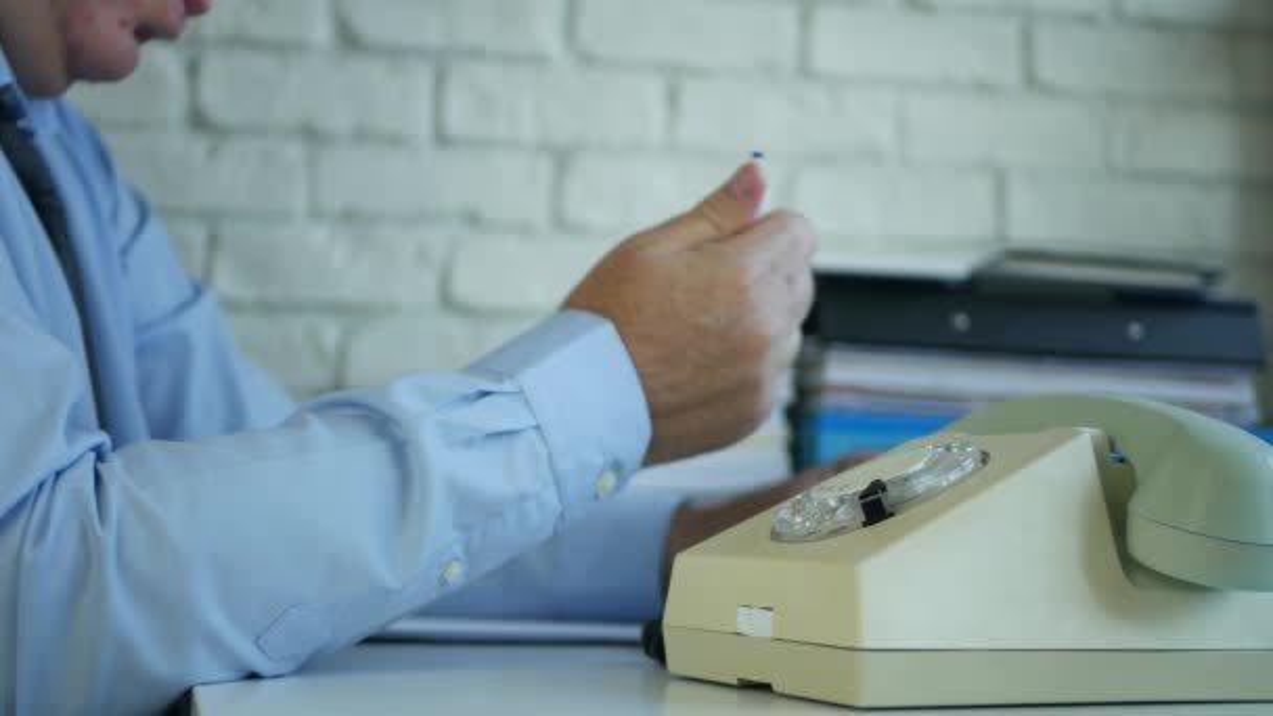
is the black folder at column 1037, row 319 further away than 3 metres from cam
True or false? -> False.
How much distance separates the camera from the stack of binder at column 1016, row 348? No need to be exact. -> 1.5 metres.
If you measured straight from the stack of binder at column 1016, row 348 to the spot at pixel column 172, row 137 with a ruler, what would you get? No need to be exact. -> 0.6 metres.
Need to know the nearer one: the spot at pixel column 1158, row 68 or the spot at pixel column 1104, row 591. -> The spot at pixel column 1104, row 591.
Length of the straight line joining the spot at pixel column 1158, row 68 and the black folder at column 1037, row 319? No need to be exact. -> 0.3 metres.
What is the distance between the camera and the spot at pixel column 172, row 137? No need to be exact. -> 1.6 metres.
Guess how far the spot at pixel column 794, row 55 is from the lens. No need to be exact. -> 1.7 metres.
